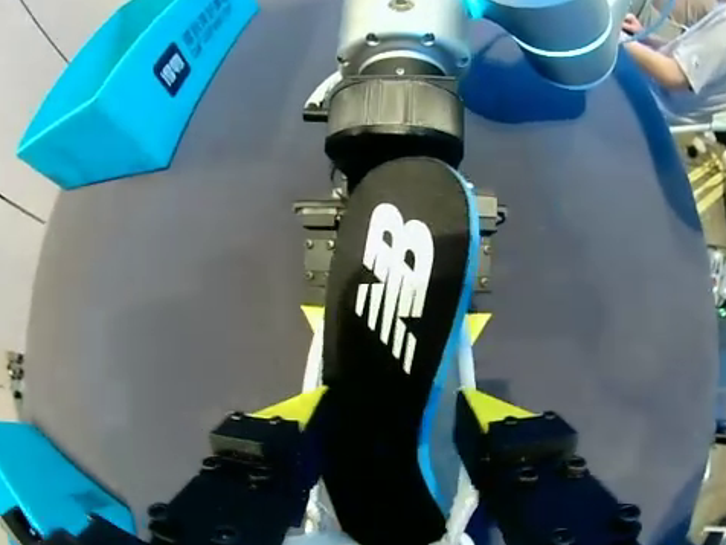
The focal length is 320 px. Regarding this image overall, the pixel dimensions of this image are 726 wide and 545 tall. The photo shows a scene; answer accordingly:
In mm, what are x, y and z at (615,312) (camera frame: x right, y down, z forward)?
(215, 36, 214)

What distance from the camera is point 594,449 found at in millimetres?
186

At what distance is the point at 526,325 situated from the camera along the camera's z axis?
0.23 metres

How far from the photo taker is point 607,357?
0.674ft

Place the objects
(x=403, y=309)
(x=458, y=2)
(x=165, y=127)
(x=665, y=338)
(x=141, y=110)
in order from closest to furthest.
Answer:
(x=403, y=309) → (x=458, y=2) → (x=665, y=338) → (x=141, y=110) → (x=165, y=127)

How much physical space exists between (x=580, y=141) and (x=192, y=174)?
0.42 metres

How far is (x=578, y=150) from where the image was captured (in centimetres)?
26.0

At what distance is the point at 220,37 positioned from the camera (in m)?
0.35

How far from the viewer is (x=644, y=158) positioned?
9.68 inches

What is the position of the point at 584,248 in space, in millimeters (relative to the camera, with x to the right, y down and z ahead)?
(193, -21, 234)

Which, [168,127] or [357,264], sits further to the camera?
[168,127]

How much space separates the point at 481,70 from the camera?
0.995 ft

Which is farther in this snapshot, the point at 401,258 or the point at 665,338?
the point at 665,338

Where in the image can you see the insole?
[391,350]

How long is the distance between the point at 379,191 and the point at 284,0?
1.842 feet

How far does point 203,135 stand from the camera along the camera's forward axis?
330 mm

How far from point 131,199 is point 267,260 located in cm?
23.2

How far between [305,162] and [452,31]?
182 mm
